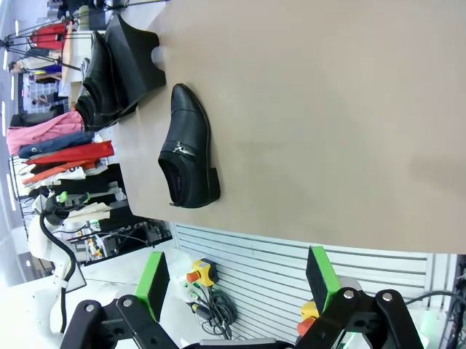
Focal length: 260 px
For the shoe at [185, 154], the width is 10 cm.
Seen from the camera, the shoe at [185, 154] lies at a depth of 51 cm.
